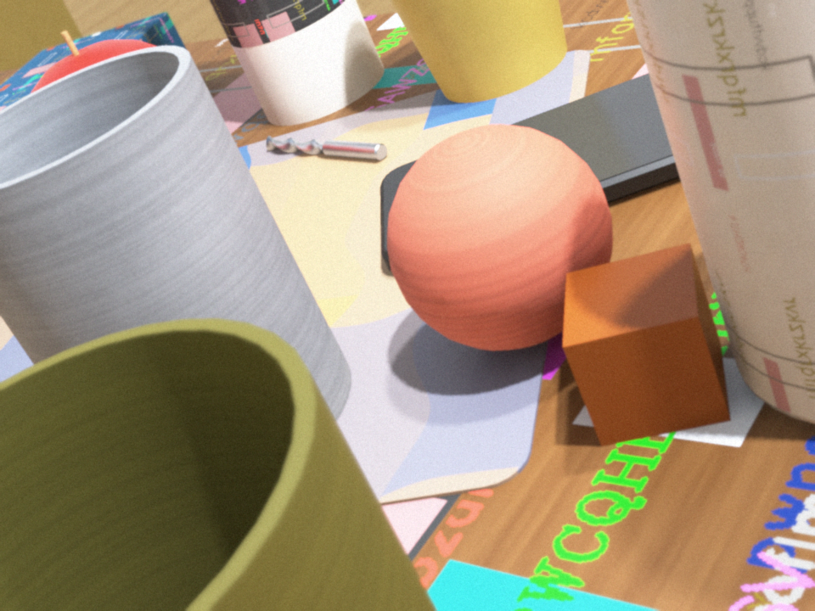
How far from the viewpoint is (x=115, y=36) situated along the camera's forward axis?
0.631 meters

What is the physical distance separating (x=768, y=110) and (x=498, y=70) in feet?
0.856

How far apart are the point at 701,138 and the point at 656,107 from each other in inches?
6.75

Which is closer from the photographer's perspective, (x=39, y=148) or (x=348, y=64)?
(x=39, y=148)

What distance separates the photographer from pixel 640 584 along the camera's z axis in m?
0.238

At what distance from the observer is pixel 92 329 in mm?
284

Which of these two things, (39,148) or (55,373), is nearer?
(55,373)

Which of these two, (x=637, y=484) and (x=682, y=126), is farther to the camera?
(x=637, y=484)

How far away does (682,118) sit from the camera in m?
0.226

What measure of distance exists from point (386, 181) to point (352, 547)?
11.00 inches

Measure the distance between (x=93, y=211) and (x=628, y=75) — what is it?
0.787 feet

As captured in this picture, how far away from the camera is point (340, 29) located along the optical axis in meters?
0.520

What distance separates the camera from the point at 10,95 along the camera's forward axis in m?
0.613

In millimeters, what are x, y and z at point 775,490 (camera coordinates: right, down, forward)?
(76, 38, 245)

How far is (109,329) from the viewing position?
0.933ft

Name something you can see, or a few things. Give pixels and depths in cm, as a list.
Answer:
- ball [496, 235]: 28.2 cm

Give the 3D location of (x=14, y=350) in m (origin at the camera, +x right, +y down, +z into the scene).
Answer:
(-0.149, 0.017, 0.447)

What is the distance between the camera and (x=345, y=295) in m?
0.383
